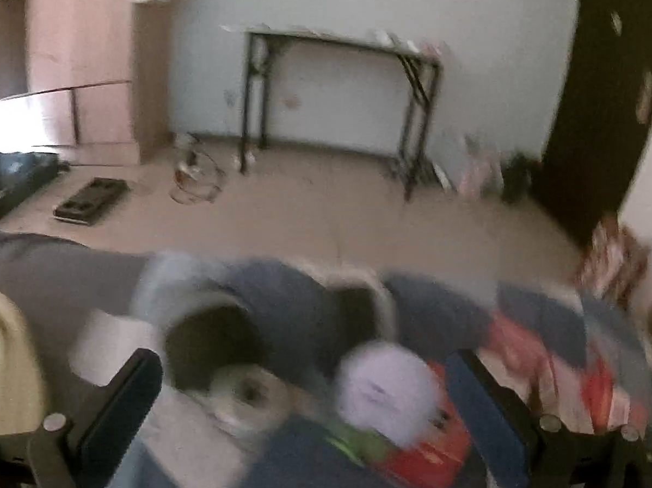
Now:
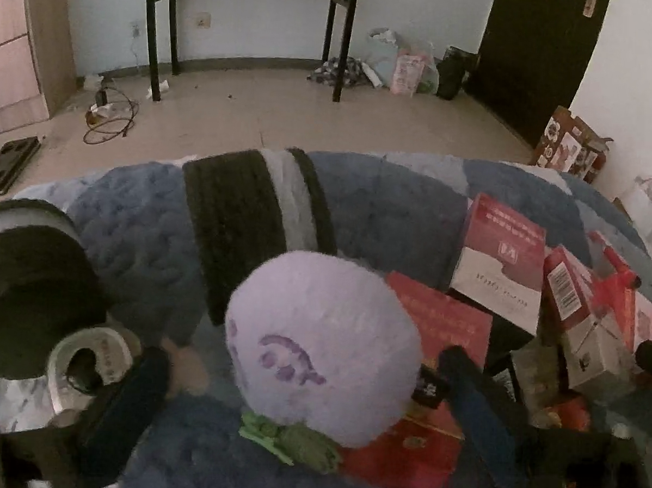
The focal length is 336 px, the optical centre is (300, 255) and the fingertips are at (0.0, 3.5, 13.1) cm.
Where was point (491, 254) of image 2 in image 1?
[501, 357]
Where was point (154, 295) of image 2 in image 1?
[284, 354]
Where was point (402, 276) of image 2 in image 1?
[439, 365]
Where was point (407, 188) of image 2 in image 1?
[452, 307]
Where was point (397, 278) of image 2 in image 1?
[435, 366]
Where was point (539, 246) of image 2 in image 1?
[538, 354]
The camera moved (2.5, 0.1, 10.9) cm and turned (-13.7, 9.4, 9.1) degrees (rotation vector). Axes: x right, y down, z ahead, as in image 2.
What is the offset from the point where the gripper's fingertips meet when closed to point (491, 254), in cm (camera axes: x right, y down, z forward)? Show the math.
Match in image 1: (501, 357)
Lens distortion: too large to triangulate
Depth by eye ≈ 17.7 cm
Right of the camera ≈ 11.4 cm
Down from the camera ≈ -0.1 cm
From the fingertips = (right, down, depth) - fingertips = (11.4, -0.1, 17.7) - (0.0, 3.5, 13.1) = (11.4, -3.6, 4.6) cm
Between the fingers? no
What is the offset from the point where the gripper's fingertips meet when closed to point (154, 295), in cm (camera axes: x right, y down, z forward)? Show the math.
Match in image 1: (284, 354)
Lens distortion: too large to triangulate
Depth by eye ≈ 16.0 cm
Right of the camera ≈ -7.5 cm
Down from the camera ≈ 2.1 cm
From the fingertips = (right, down, depth) - fingertips = (-7.5, 2.1, 16.0) - (0.0, 3.5, 13.1) = (-7.5, -1.4, 2.9) cm
Between the fingers? no
